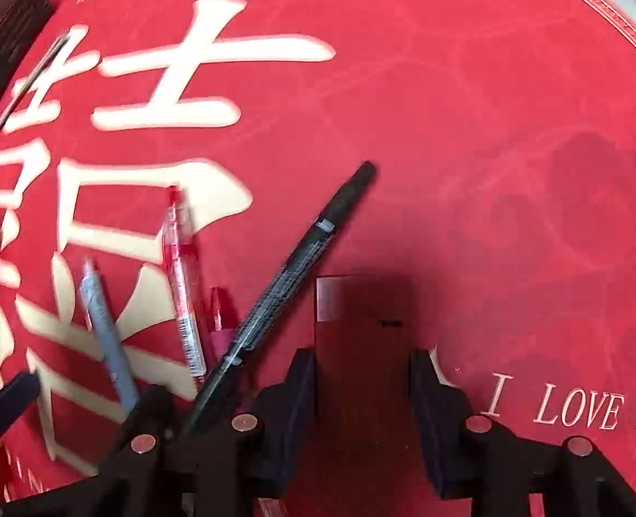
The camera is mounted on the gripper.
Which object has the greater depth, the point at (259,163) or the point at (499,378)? point at (259,163)
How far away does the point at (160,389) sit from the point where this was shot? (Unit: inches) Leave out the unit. 5.1
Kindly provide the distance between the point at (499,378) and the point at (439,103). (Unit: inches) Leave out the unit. 4.6
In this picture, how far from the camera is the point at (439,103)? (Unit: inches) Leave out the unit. 5.1
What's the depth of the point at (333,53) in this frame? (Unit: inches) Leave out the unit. 5.4
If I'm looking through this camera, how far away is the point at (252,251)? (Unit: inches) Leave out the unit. 5.2
